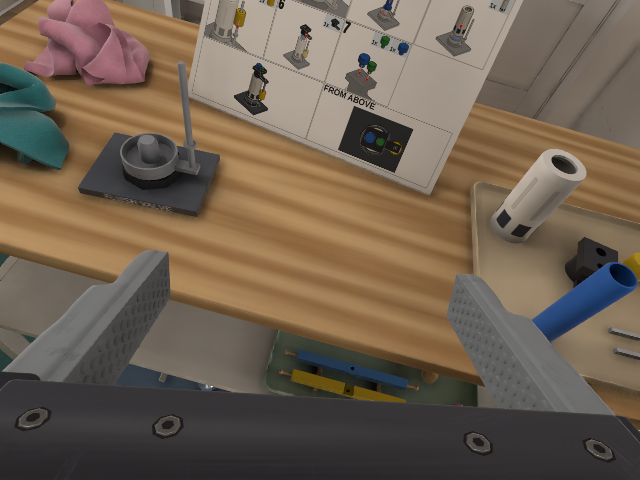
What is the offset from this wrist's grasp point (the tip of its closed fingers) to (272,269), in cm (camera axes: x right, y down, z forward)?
(-5.6, 1.9, 34.5)

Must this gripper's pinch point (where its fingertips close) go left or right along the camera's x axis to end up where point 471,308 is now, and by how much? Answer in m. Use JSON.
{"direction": "right", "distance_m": 0.056}

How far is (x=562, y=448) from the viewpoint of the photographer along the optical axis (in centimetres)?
6.9

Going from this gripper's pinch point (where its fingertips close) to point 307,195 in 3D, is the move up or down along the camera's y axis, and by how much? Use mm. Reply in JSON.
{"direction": "up", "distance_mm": 82}

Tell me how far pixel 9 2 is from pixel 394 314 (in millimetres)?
2602

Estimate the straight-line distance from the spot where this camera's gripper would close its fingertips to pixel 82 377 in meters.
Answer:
0.085

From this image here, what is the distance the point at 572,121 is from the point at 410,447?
2.506 m

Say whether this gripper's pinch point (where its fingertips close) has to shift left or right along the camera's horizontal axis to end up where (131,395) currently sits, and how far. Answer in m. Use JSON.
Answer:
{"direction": "left", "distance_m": 0.030}

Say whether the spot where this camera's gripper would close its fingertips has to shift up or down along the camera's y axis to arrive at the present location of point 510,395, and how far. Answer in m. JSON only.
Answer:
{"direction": "down", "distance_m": 0.026}

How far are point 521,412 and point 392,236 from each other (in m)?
0.502

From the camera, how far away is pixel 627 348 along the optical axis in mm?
524

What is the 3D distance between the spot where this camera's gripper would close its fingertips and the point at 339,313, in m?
0.334

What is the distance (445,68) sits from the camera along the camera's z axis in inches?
22.27

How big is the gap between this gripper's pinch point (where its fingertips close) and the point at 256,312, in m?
0.323

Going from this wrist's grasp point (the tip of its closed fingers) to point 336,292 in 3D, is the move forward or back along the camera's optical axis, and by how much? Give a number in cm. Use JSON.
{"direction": "forward", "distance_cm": 34.2}

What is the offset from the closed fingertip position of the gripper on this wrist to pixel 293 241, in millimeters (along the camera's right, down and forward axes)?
(-32, -16, 376)

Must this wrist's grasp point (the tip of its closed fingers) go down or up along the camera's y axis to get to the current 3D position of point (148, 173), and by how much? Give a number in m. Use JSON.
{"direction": "up", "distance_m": 0.100}

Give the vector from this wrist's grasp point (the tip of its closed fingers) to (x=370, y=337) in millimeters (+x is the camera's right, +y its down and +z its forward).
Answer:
(61, 95, 314)

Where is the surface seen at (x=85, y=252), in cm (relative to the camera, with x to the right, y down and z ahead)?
(-27.3, 1.5, 47.9)

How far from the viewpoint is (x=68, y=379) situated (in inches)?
3.63
